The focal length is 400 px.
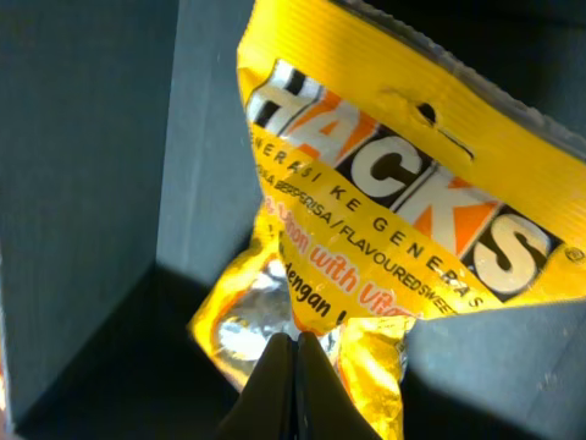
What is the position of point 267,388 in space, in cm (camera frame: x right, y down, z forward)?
(-0.4, 2.8, 6.6)

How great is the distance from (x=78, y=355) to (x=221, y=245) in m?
0.074

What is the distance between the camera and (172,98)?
170 millimetres

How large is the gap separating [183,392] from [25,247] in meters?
0.095

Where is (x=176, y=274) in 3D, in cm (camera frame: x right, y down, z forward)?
(-5.8, 2.7, 19.7)

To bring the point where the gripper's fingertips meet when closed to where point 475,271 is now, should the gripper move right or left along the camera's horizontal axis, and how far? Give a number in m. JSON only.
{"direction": "right", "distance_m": 0.049}

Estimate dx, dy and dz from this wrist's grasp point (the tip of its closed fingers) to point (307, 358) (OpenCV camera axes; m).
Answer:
(0.004, -0.008, -0.018)

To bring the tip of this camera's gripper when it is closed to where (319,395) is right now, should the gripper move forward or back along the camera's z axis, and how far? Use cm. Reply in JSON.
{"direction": "back", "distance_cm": 3.2}

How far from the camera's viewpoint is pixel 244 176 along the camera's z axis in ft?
0.548

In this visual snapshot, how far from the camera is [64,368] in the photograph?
0.504ft

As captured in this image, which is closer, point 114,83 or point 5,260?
point 5,260

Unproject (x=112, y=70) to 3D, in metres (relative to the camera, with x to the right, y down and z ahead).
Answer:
(-0.062, -0.051, 0.134)

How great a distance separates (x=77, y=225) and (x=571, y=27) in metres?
0.169

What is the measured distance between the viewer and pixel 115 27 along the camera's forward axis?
0.426 feet

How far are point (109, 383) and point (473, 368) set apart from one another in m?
0.149

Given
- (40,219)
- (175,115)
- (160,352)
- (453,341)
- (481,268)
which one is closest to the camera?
(481,268)

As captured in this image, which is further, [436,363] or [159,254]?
[159,254]

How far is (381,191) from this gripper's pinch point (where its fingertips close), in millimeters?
51

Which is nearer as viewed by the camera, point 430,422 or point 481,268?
point 481,268

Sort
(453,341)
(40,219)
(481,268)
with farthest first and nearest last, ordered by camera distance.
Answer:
(453,341) > (40,219) > (481,268)

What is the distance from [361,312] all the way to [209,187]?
9.6 centimetres

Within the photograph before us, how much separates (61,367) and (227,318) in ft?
0.217

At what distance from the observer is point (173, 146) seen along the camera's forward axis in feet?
0.579

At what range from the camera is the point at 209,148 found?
170 mm

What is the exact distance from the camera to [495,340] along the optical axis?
14.4 cm

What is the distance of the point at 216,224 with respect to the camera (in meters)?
0.180

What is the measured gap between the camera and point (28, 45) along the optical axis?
0.103 m
